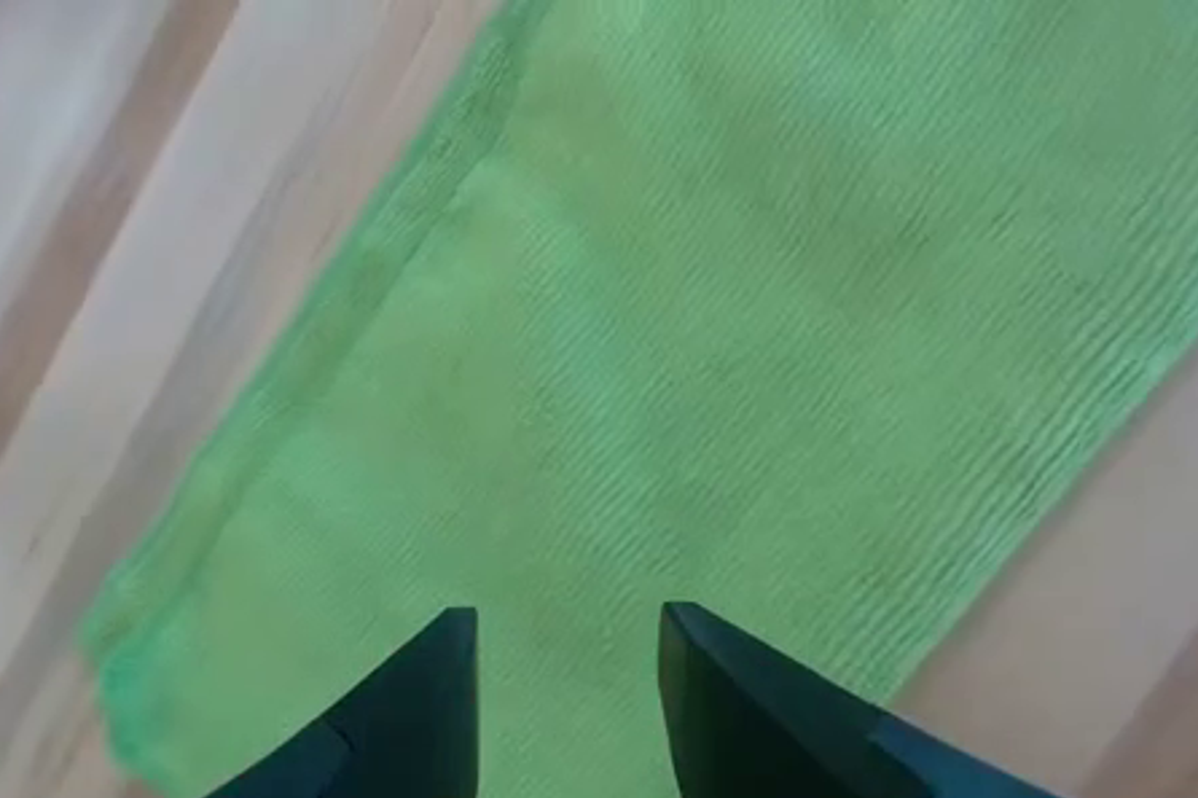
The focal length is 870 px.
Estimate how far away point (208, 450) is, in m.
0.23
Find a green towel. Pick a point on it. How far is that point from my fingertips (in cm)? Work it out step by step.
Where the fingertips would meet: at (563, 645), depth: about 11.0 cm
Green towel: at (788, 259), depth: about 16.5 cm
Forward = object depth - fingertip depth = 16.5 - 11.0 = 5.5 cm
Right of the fingertips: about 4.8 cm
Down from the fingertips: about -6.3 cm
Straight-line distance = sqrt(forward^2 + right^2 + down^2) = sqrt(5.5^2 + 4.8^2 + (-6.3)^2) = 9.6 cm
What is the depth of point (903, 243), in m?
0.16
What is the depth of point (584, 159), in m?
0.19
